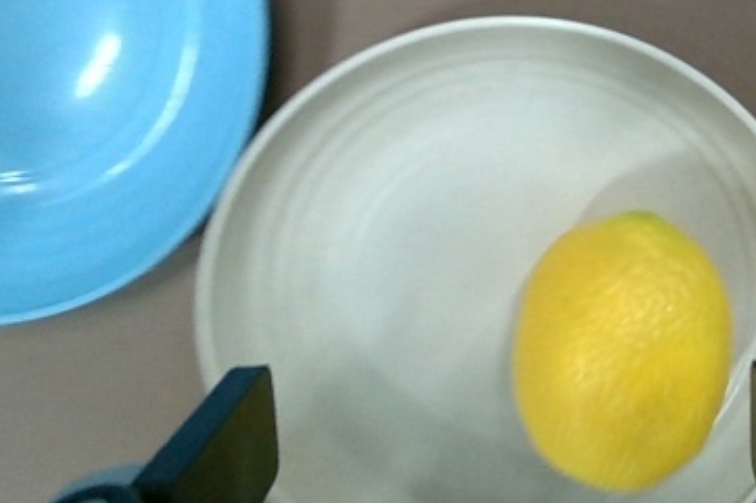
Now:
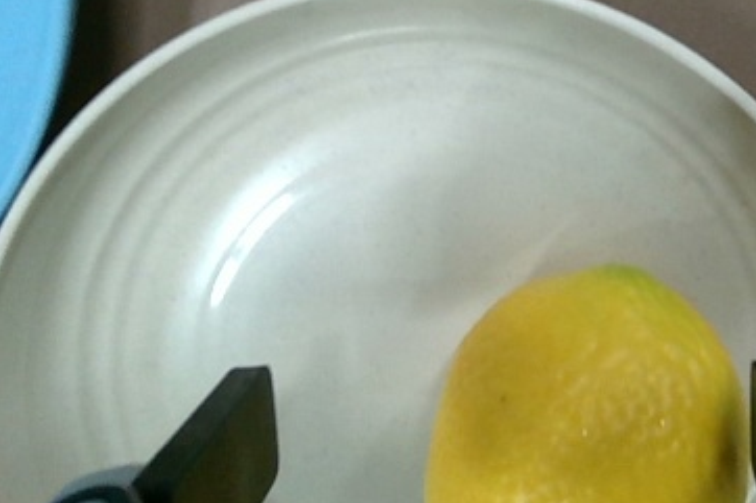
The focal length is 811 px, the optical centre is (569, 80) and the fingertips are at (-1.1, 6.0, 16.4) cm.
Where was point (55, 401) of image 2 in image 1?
[248, 319]
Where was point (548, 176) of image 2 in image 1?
[588, 151]
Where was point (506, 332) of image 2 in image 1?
[564, 258]
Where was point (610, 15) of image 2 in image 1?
[628, 41]
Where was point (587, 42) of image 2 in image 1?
[613, 58]
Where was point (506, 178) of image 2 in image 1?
[558, 152]
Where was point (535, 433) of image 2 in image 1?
[587, 318]
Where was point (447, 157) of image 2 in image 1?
[517, 140]
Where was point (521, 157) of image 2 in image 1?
[568, 137]
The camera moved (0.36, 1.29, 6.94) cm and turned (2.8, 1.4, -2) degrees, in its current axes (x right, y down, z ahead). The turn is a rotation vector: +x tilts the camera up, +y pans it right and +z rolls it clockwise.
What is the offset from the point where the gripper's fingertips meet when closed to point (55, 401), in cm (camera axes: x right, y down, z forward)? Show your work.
Same point in image 1: (248, 319)
Lens distortion: small
Corrected for the turn = (248, 319) rotated by (-2.8, -1.4, 2) degrees = (211, 353)
Shift in x = 211 - 55 = 156 px
Pixels from centre = 211 - 569 = -358 px
Depth = (focal length · move right - pixels from centre · move ahead) / shift = (811 · 0.36 - (-358) · 6.94) / 156 = (291.96 - (-2484.52)) / 156 = 2776.48 / 156 = 17.8 cm
Right of the camera ≈ -11.4 cm
Down from the camera ≈ 7.2 cm
From the fingertips = (right, down, depth) - fingertips = (-11.4, 7.2, 17.8) - (-1.1, 6.0, 16.4) = (-10.3, 1.2, 1.4) cm
Between the fingers? no
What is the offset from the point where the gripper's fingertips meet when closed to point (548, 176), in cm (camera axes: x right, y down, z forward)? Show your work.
Same point in image 1: (588, 151)
Lens distortion: small, but the parallax is too slight for a reliable depth
Depth ≈ 17.4 cm
Right of the camera = (x - centre x) · depth / focal length = (548 - 569) · 17.4 / 811 = -0.5 cm
Down from the camera = (y - centre y) · depth / focal length = (176 - 80) · 17.4 / 811 = 2.1 cm
From the fingertips = (right, down, depth) - fingertips = (-0.5, 2.1, 17.4) - (-1.1, 6.0, 16.4) = (0.6, -3.9, 1.0) cm
Between the fingers? no
